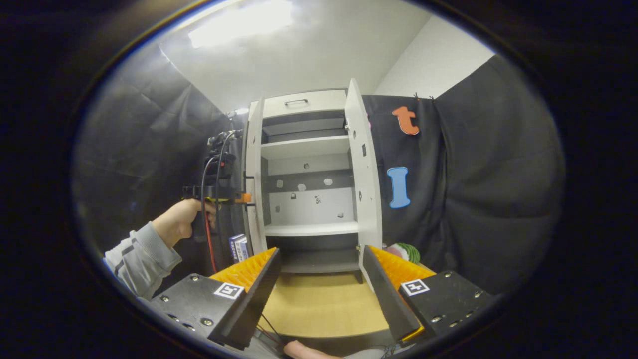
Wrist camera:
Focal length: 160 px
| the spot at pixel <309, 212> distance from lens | 0.933 meters. |
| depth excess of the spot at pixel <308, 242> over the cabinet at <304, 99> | 0.237 meters. |
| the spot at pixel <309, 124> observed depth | 0.824 meters. |
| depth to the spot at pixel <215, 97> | 1.757 meters. |
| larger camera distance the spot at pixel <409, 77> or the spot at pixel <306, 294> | The spot at pixel <409, 77>. |
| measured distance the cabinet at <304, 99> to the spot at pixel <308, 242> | 0.909 meters. |
